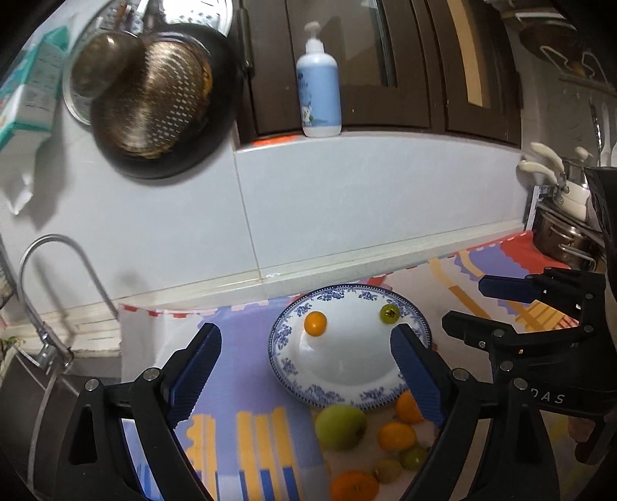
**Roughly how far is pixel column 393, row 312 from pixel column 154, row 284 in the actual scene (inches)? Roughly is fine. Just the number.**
15

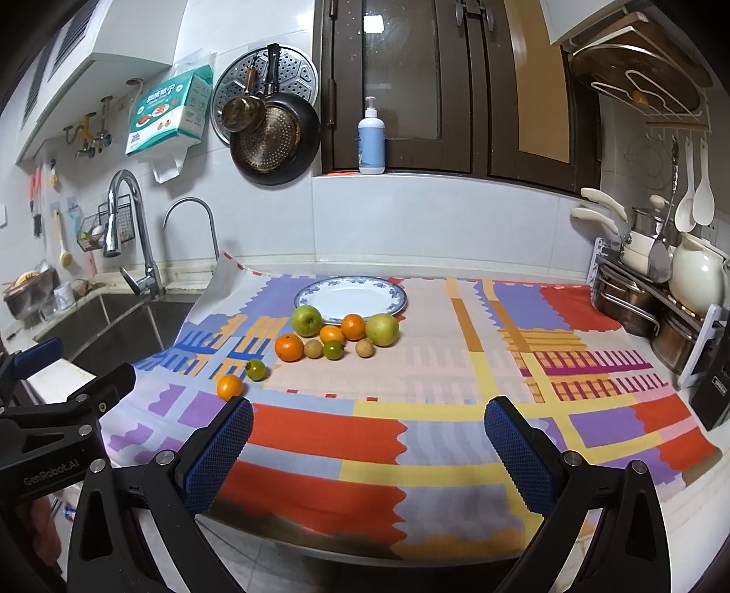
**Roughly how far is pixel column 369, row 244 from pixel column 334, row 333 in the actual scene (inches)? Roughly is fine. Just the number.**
12

